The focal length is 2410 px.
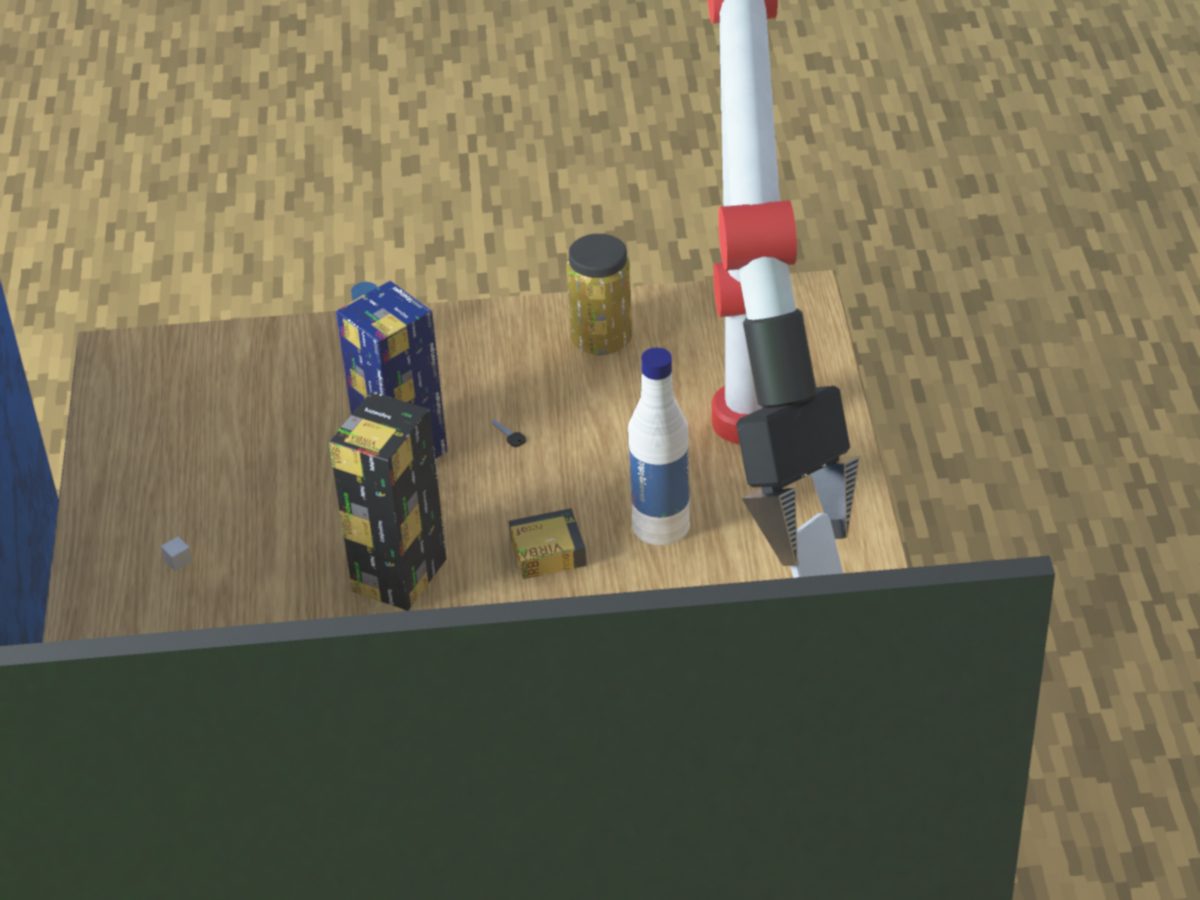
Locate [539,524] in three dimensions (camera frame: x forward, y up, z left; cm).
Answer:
(248.2, -7.7, 6.2)

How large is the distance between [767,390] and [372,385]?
21.61 inches

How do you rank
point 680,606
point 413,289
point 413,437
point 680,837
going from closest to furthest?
1. point 680,606
2. point 680,837
3. point 413,437
4. point 413,289

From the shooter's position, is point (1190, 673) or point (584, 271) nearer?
point (584, 271)

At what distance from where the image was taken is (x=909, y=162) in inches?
169.50

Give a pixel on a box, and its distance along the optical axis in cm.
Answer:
(389, 499), 233.1 cm

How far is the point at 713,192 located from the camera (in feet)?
13.982

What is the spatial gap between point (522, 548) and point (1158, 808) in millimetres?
1193

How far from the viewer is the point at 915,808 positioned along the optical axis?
201.0 cm

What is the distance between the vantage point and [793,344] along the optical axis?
2095 millimetres

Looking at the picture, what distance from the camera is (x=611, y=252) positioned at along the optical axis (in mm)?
2647

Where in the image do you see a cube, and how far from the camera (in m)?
[176,554], 2.478 m

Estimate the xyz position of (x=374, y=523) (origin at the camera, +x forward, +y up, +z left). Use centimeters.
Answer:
(236.7, -7.2, 22.1)

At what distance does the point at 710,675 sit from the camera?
1.876 meters

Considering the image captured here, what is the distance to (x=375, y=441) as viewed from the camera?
2.314 meters

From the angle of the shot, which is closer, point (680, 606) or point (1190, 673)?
point (680, 606)

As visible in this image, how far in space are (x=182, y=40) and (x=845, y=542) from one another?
8.523ft

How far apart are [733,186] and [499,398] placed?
61.5 cm

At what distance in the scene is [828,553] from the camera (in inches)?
84.97
